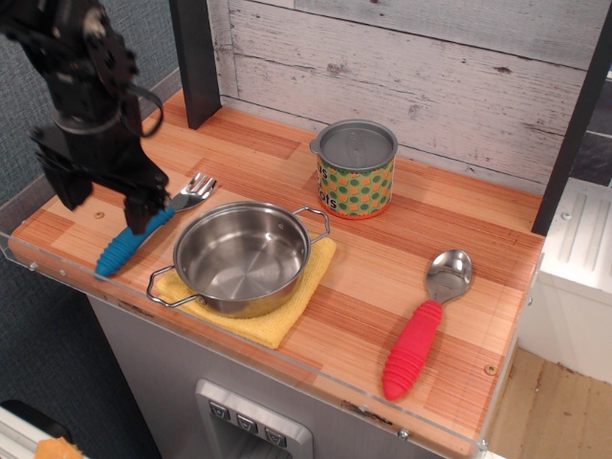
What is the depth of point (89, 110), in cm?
33.8
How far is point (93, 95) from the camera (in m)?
0.33
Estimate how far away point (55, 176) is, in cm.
40.4
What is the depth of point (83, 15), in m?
0.28
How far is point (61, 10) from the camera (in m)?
0.27
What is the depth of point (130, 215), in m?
0.41
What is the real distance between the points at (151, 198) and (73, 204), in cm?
7.8
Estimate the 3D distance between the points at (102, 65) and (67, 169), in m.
0.12
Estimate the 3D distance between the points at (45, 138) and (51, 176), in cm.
2.8
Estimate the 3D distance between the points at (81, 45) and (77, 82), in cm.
3.7
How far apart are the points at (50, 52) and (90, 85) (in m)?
0.03
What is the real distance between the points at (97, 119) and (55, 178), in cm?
8.7
